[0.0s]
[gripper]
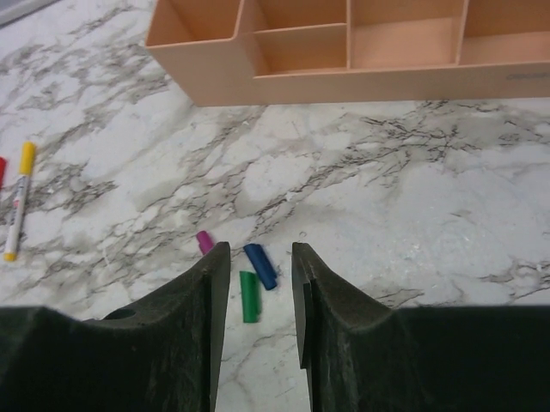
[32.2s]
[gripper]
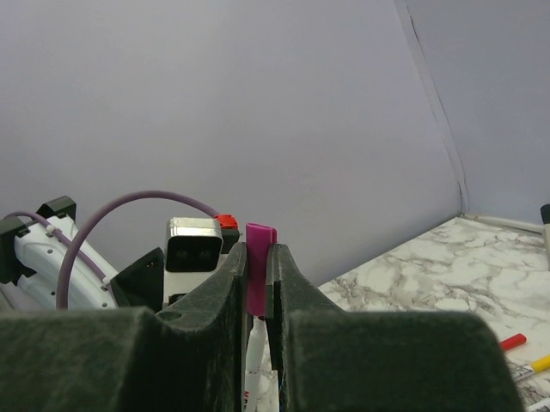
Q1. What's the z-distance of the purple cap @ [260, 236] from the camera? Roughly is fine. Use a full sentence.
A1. The purple cap @ [260, 236] has a depth from the camera of 139 mm.

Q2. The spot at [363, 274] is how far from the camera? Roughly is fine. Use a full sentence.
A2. The camera is separated from the spot at [363, 274] by 773 mm.

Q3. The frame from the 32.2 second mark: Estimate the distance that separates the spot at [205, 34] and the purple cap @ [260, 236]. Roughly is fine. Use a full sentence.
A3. The spot at [205, 34] and the purple cap @ [260, 236] sit about 665 mm from each other.

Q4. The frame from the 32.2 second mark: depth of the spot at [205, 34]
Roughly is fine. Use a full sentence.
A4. The estimated depth of the spot at [205, 34] from the camera is 680 mm.

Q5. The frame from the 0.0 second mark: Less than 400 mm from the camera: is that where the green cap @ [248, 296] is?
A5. Yes.

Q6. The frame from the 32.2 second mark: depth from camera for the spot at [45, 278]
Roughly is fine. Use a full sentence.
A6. The spot at [45, 278] sits 413 mm from the camera.

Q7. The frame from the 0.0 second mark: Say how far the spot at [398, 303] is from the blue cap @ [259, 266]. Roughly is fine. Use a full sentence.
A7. The Euclidean distance from the spot at [398, 303] to the blue cap @ [259, 266] measures 109 mm.

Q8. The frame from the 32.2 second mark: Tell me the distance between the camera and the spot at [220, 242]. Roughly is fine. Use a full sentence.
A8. From the lens, the spot at [220, 242] is about 264 mm away.

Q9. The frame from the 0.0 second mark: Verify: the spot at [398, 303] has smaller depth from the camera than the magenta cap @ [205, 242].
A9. Yes.

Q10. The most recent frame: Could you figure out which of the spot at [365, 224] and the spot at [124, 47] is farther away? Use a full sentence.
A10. Checking the spot at [365, 224] against the spot at [124, 47], the farther from the camera turns out to be the spot at [365, 224].

